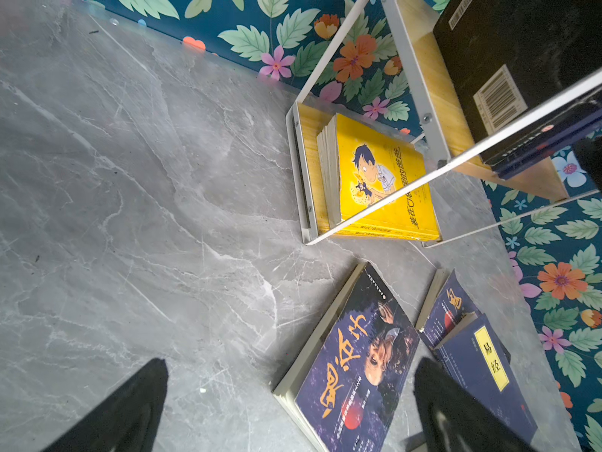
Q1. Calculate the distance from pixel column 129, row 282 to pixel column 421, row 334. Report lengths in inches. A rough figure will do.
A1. 16 inches

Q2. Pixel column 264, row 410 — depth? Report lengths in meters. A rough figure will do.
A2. 0.26 meters

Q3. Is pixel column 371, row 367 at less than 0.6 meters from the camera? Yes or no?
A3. yes

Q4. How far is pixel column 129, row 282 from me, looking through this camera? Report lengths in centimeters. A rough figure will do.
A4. 23 centimeters

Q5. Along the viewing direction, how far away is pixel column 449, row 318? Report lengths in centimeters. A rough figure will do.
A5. 45 centimeters

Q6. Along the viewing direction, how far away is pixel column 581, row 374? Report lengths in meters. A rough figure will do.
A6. 0.63 meters

